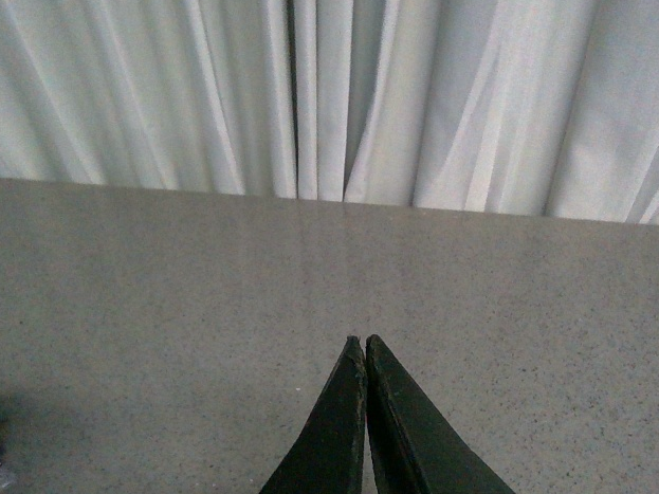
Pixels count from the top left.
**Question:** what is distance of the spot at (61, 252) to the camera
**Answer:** Close to 54.5cm.

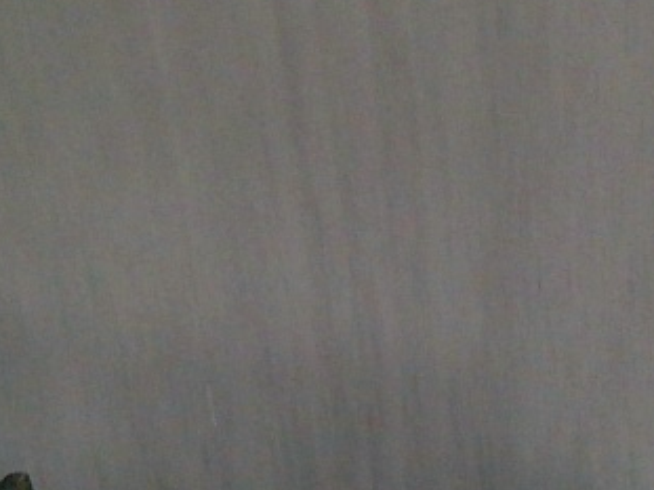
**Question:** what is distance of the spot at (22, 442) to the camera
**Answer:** Close to 31.6cm.

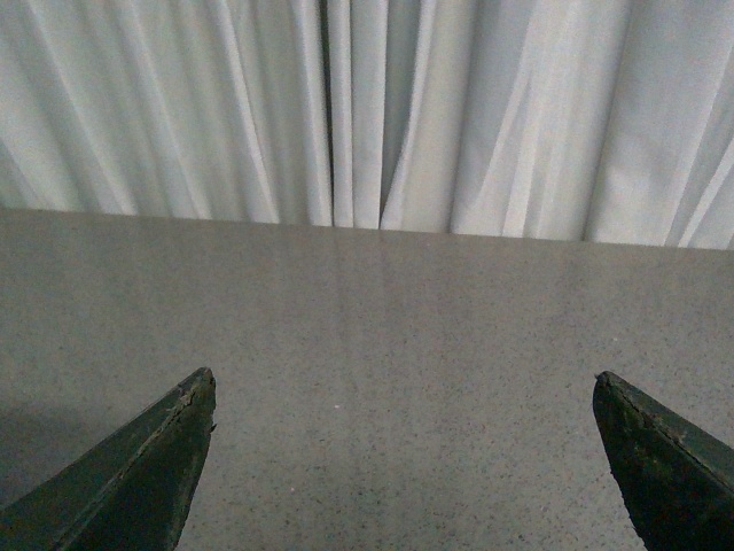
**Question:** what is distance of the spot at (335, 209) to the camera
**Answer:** Close to 68.8cm.

